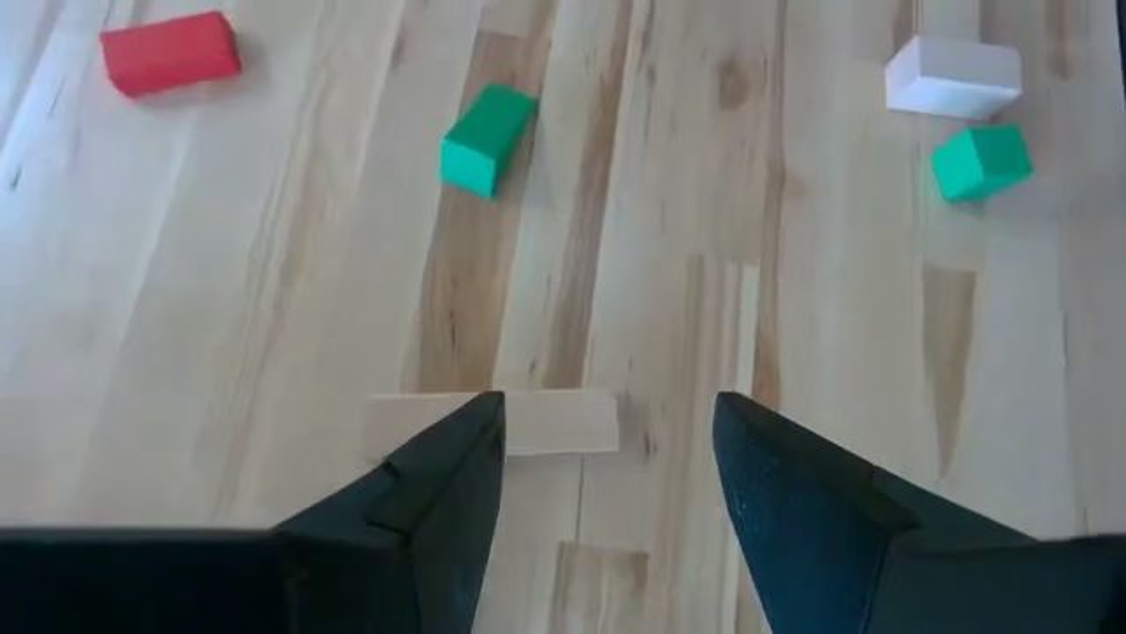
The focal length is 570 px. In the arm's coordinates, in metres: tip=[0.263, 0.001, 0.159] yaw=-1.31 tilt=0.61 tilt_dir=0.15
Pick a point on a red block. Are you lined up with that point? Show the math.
Red block: pixel (168, 51)
Where the gripper would land, going straight down: (564, 451)
Error right in the image ≈ -0.209 m
Error up in the image ≈ 0.202 m
Image right, in the arm's axes = (cos(yaw), sin(yaw)) = (cos(-1.31), sin(-1.31)) = (0.258, -0.966)
Image up, in the arm's axes = (-sin(yaw), cos(yaw)) = (0.966, 0.258)
Move = error right × image right + error up × image up = -0.209 × (0.258, -0.966) + 0.202 × (0.966, 0.258) = (0.141, 0.254) m
Goal = tip + move = (0.263, 0.001) + (0.141, 0.254) = (0.404, 0.255) m
Distance to move = √(0.141² + 0.254²) = 0.291 m
Lined up (within 0.02 m)? 0.291 ≥ 0.02, so no
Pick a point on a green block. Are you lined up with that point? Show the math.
Green block: pixel (488, 138)
Where the gripper would land, going straight down: (564, 451)
Error right in the image ≈ -0.041 m
Error up in the image ≈ 0.157 m
Image right, in the arm's axes = (cos(yaw), sin(yaw)) = (cos(-1.31), sin(-1.31)) = (0.258, -0.966)
Image up, in the arm's axes = (-sin(yaw), cos(yaw)) = (0.966, 0.258)
Move = error right × image right + error up × image up = -0.041 × (0.258, -0.966) + 0.157 × (0.966, 0.258) = (0.141, 0.080) m
Goal = tip + move = (0.263, 0.001) + (0.141, 0.080) = (0.404, 0.081) m
Distance to move = √(0.141² + 0.080²) = 0.162 m
Lined up (within 0.02 m)? 0.162 ≥ 0.02, so no
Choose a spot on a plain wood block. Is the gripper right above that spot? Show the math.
Plain wood block: pixel (560, 423)
Where the gripper would land, going straight down: (564, 451)
Error right in the image ≈ -0.002 m
Error up in the image ≈ 0.013 m
Image right, in the arm's axes = (cos(yaw), sin(yaw)) = (cos(-1.31), sin(-1.31)) = (0.258, -0.966)
Image up, in the arm's axes = (-sin(yaw), cos(yaw)) = (0.966, 0.258)
Move = error right × image right + error up × image up = -0.002 × (0.258, -0.966) + 0.013 × (0.966, 0.258) = (0.012, 0.005) m
Goal = tip + move = (0.263, 0.001) + (0.012, 0.005) = (0.275, 0.006) m
Distance to move = √(0.012² + 0.005²) = 0.013 m
Lined up (within 0.02 m)? 0.013 < 0.02, so yes
